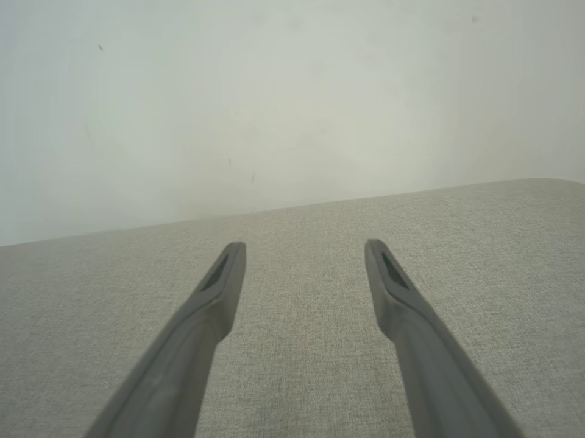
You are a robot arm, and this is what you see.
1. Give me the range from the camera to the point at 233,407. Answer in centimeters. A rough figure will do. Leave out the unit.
16
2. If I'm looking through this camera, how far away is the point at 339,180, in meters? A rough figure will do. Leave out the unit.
0.56
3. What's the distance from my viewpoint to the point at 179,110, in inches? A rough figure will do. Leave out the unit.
21
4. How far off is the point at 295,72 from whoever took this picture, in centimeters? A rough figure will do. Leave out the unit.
50
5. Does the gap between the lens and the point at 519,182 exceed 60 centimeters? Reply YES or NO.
NO
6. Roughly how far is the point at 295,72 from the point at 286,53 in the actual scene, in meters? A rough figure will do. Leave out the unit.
0.03
